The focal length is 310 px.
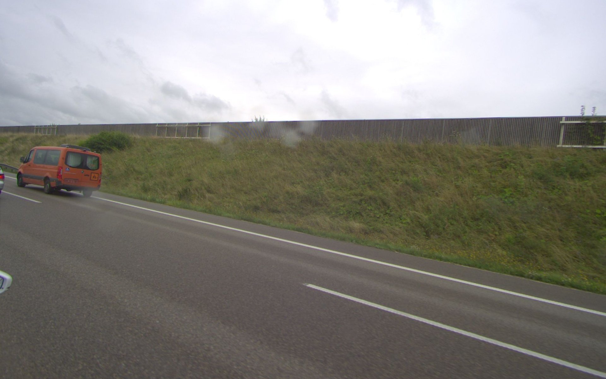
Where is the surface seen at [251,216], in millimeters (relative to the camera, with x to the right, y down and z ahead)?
(-2916, 997, 17066)

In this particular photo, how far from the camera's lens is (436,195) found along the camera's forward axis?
17.4 metres

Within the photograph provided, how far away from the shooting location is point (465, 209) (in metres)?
15.8

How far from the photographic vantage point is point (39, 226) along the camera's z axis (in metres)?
7.36

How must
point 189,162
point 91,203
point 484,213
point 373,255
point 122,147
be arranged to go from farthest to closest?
point 122,147 → point 189,162 → point 484,213 → point 91,203 → point 373,255

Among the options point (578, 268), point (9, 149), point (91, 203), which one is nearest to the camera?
point (578, 268)

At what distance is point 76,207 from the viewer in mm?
11817

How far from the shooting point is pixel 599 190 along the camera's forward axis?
15009mm

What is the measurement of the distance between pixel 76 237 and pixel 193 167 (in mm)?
23074

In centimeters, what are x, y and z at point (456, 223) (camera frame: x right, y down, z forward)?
(735, 116, 1503)

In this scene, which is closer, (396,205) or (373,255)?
(373,255)

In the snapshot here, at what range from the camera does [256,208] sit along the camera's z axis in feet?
67.6

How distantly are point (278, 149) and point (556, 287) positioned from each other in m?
22.2

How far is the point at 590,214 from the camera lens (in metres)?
14.0

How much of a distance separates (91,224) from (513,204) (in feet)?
59.1

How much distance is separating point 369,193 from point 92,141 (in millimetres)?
37065

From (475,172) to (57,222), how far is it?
19450mm

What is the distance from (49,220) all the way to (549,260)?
55.8 feet

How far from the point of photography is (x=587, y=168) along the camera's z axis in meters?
16.5

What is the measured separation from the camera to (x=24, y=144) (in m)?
55.4

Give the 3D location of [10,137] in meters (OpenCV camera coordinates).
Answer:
(-60.34, -11.99, 64.03)

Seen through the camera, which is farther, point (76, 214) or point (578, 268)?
point (578, 268)
